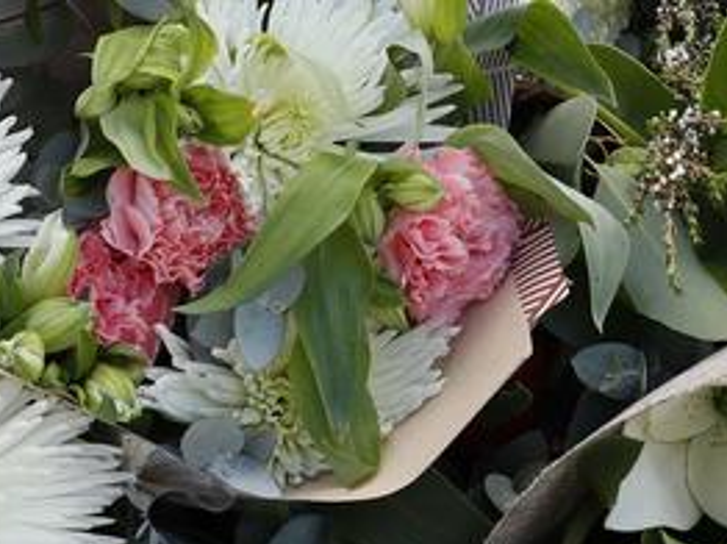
(1) what length is the green leaf located at (337,356)
[metres] No need to be exact.
Solution: I'd guess 0.1 m.
(2) Would the pink carnation located at (453,240) go between two walls 0.11 m apart?
Solution: Yes
(3) Can you tell how far the green leaf located at (337,356) is from the camera, in metres? No need to be exact.
Solution: The camera is 1.2 m from the green leaf located at (337,356).
(4) Please tell me the depth of the pink carnation located at (453,240) as seen from the camera. [metres] No need to be exact.
Solution: About 1.2 m.
